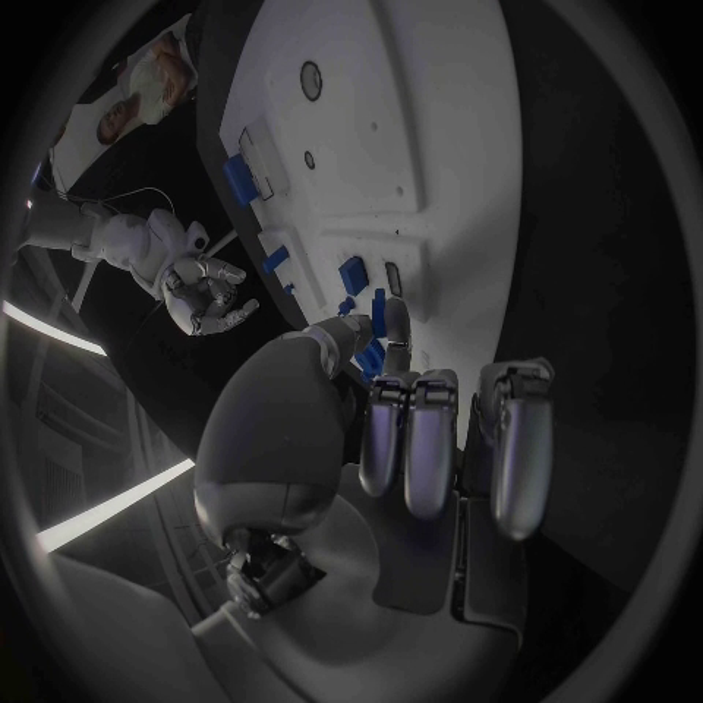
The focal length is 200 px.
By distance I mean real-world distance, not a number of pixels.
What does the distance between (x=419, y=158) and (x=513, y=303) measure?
8.0cm

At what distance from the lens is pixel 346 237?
0.504 ft

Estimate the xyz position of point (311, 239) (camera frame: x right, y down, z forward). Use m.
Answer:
(-0.051, -0.105, 0.214)

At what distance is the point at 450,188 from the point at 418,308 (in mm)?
71

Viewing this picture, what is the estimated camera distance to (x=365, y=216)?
134 mm

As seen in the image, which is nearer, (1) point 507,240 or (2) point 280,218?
(1) point 507,240

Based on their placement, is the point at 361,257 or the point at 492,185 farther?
the point at 361,257

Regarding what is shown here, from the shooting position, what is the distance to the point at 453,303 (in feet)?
0.398

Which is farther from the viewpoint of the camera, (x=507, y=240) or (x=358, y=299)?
(x=358, y=299)

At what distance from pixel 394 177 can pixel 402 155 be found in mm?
12

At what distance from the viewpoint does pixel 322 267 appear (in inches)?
9.18

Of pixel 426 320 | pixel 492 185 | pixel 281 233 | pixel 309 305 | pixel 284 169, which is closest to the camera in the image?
pixel 492 185

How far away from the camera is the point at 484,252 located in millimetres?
85

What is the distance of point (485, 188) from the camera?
6.7 cm

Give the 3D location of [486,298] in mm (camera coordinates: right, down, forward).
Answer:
(76, -25, 99)

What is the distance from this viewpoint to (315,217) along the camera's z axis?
0.181 metres

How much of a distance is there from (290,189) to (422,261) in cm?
16.3

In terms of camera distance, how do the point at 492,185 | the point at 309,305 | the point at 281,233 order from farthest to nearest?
the point at 309,305
the point at 281,233
the point at 492,185

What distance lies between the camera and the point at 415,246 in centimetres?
10.9

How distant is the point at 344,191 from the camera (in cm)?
12.1

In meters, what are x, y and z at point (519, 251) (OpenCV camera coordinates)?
(0.079, -0.039, 0.072)

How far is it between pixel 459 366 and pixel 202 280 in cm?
34.7

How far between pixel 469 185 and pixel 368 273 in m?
0.099
